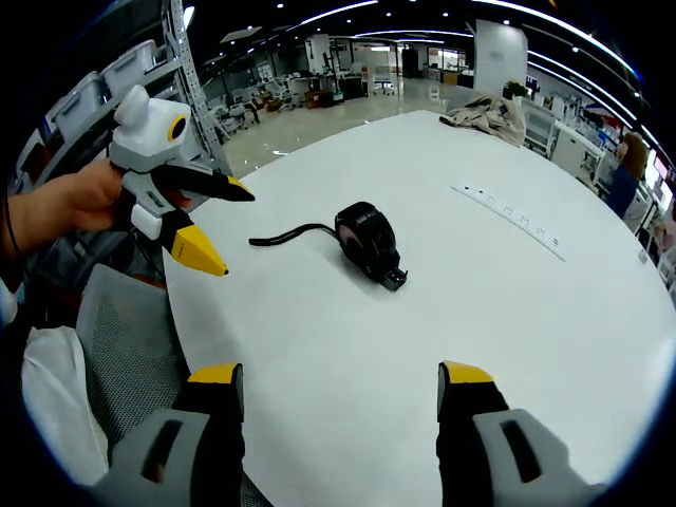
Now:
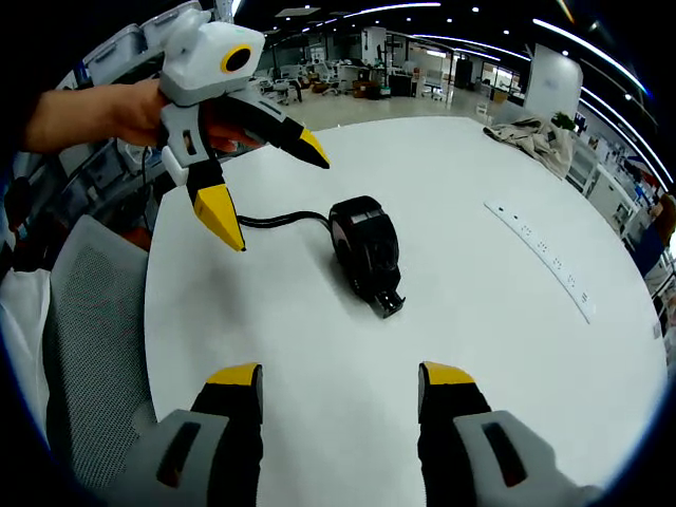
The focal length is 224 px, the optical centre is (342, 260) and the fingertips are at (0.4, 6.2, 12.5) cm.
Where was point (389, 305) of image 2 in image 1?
[397, 279]
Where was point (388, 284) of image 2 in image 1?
[392, 264]
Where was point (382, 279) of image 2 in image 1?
[388, 260]
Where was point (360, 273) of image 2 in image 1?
[370, 260]
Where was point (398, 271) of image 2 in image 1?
[397, 253]
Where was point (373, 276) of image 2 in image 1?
[380, 259]
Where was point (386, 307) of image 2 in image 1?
[395, 282]
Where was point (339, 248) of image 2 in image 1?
[348, 246]
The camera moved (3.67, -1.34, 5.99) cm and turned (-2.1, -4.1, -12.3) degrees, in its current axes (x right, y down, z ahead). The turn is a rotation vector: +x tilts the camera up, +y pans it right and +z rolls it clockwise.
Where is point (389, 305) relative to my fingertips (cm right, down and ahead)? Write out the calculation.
In image 1: (397, 279)
Lens distortion: small
Corrected for the turn = (397, 279) rotated by (2.1, 4.1, 12.3) degrees = (409, 284)
Parallax in y = 284 - 305 = -21 px
Pixels from centre = 284 - 260 = 24 px
Depth = (focal length · move down - pixels from centre · move ahead) / parallax = (224 · (-1.34) - 24 · 5.99) / (-21) = (-300.16 - 143.76) / (-21) = -443.92 / (-21) = 21.1 cm
Right of the camera ≈ 4.6 cm
Down from the camera ≈ 4.3 cm
From the fingertips = (right, down, depth) - fingertips = (4.6, 4.3, 21.1) - (0.4, 6.2, 12.5) = (4.2, -1.9, 8.6) cm
Between the fingers? no
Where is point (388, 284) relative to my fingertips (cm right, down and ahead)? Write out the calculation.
In image 1: (392, 264)
Lens distortion: small
Corrected for the turn = (392, 264) rotated by (2.1, 4.1, 12.3) degrees = (408, 268)
Parallax in x = 408 - 388 = 20 px
Pixels from centre = 408 - 342 = 66 px
Depth = (focal length · move right - pixels from centre · move ahead) / parallax = (224 · 3.67 - 66 · 5.99) / 20 = (822.08 - 395.34) / 20 = 426.74 / 20 = 21.3 cm
Right of the camera = (x - centre x) · depth / focal length = (388 - 342) · 21.3 / 224 = 4.4 cm
Down from the camera = (y - centre y) · depth / focal length = (284 - 260) · 21.3 / 224 = 2.3 cm
From the fingertips = (right, down, depth) - fingertips = (4.4, 2.3, 21.3) - (0.4, 6.2, 12.5) = (4.0, -3.9, 8.8) cm
Between the fingers? no
